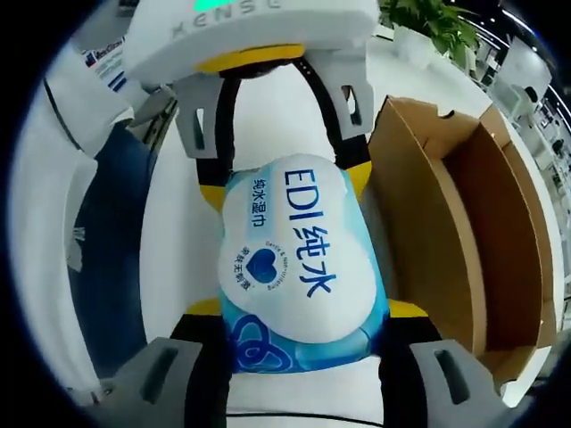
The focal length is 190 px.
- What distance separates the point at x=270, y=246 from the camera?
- 83 mm
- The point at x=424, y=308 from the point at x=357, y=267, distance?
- 85 mm
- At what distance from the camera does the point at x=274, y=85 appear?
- 277 mm
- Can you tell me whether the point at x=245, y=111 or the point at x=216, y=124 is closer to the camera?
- The point at x=216, y=124
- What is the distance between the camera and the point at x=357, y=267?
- 77 mm
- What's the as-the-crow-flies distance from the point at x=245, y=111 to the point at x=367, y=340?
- 300 mm
